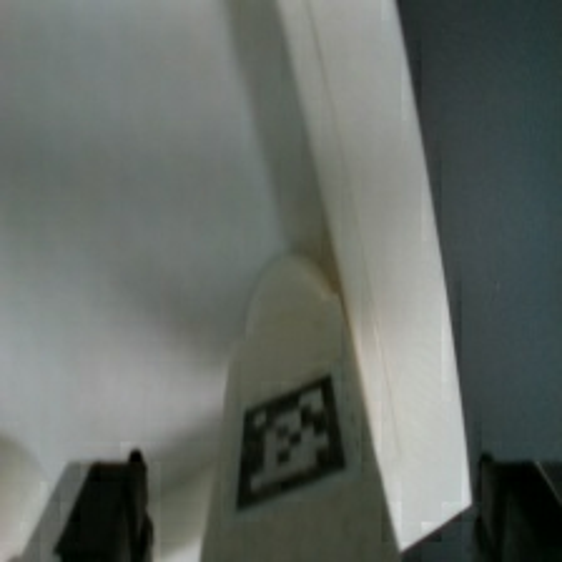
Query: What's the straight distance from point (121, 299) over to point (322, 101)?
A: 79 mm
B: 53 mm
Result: A
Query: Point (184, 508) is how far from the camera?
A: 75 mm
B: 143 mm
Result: B
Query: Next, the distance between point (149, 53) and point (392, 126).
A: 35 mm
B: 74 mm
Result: B
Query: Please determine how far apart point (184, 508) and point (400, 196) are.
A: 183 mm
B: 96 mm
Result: B
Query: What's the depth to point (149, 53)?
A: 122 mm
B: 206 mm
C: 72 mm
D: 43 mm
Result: A
